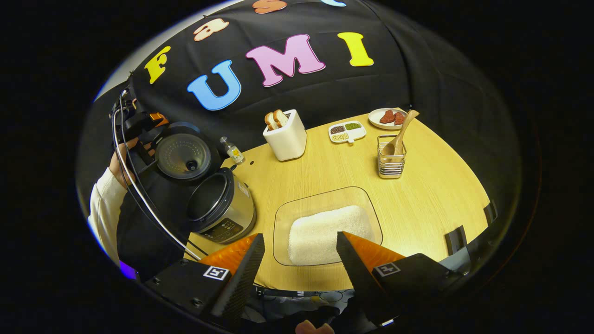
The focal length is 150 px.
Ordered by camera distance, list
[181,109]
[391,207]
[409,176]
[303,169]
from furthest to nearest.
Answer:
[181,109] > [303,169] > [409,176] > [391,207]

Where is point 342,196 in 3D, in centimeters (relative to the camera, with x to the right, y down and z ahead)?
(12.6, 8.2, 39.9)

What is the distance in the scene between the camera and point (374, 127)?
0.57m

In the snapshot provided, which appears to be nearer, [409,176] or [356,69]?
[409,176]

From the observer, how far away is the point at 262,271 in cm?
30.5

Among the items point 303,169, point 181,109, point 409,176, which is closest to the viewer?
point 409,176

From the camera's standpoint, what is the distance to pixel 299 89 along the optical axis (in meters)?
0.71

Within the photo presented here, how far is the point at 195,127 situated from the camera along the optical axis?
369mm

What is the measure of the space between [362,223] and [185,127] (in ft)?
1.86

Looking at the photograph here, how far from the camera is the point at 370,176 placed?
40.9 centimetres

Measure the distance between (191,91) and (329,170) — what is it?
91.5 cm

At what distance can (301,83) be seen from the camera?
2.230 feet

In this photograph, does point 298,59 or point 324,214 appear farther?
point 298,59

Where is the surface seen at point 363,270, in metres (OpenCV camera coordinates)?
(0.043, 0.075, 0.070)

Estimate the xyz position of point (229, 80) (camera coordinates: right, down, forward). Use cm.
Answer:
(-37.6, -56.8, 60.5)

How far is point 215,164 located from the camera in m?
0.47

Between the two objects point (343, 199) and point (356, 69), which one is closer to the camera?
point (343, 199)

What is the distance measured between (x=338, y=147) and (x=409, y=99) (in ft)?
2.64

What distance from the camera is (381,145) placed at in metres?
0.38

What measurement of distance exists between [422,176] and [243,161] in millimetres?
833

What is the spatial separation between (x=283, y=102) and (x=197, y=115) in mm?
539

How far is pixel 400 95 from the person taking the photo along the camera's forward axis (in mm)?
694

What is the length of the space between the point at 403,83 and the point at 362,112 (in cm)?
44.1
